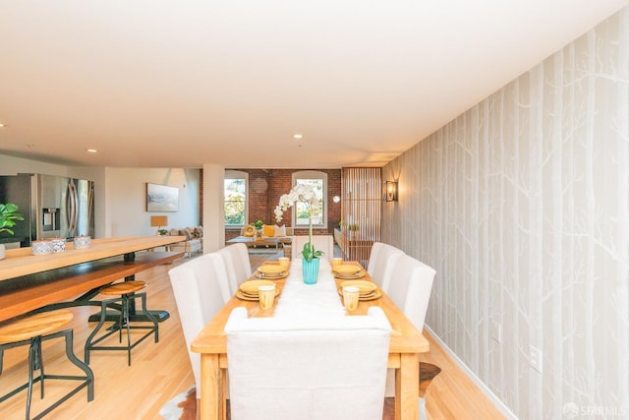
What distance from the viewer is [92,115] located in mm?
2916

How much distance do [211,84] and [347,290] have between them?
1634mm

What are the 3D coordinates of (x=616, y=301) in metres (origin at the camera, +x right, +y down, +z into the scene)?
(1.27, 0.38, 1.34)

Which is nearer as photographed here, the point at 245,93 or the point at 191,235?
the point at 245,93

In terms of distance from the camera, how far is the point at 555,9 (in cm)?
134

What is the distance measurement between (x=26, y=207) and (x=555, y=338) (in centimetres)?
628

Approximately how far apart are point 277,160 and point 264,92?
10.4 feet

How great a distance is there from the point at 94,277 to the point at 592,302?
319 centimetres

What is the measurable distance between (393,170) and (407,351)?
436cm

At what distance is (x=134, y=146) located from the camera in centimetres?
427

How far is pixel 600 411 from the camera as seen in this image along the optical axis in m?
1.42

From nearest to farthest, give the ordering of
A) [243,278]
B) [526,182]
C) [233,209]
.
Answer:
[526,182] < [243,278] < [233,209]

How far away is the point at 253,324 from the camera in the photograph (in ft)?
3.25

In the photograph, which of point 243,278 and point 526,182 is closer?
point 526,182

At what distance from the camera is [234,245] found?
10.1 ft

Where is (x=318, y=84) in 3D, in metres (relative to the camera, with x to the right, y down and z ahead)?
(0.03, -0.86, 2.17)

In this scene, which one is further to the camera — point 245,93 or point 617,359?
point 245,93

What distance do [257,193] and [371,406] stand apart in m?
11.0

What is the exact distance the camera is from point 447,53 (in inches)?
68.1

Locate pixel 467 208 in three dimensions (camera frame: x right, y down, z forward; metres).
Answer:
(1.27, -0.02, 2.65)

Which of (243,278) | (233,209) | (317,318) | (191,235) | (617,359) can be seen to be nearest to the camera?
(317,318)

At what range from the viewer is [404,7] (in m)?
1.34

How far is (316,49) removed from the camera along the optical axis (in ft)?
5.58
